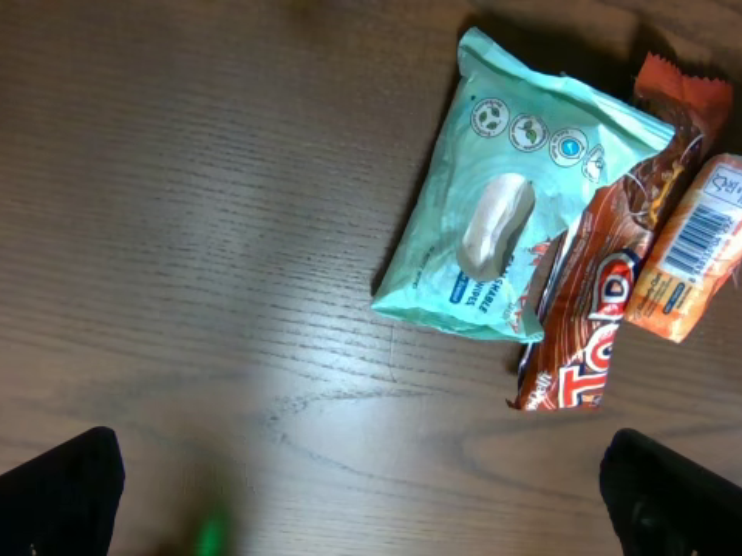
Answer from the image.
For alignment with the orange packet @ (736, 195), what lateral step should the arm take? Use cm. right by 15.0 centimetres
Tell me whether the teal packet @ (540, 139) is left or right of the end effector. right
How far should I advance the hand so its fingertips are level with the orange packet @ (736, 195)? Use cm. 12.2 centimetres
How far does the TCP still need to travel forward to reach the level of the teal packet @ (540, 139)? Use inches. 4.4 inches
